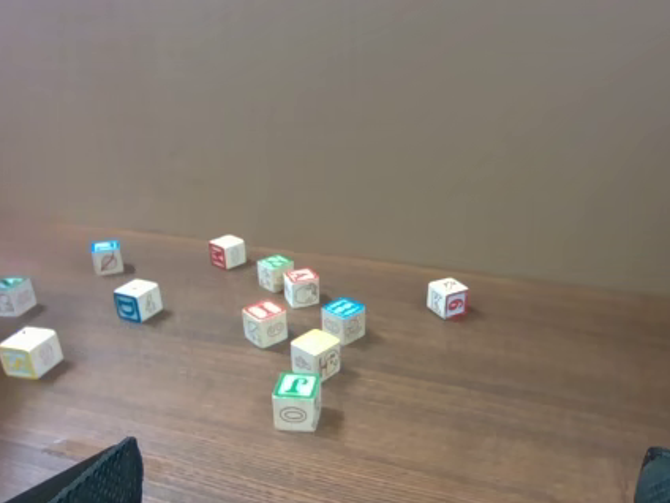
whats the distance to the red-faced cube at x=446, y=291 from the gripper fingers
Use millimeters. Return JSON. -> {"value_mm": 427}
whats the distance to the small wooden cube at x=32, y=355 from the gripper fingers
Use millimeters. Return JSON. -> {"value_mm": 419}
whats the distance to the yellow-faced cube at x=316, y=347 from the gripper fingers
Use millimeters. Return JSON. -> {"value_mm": 326}
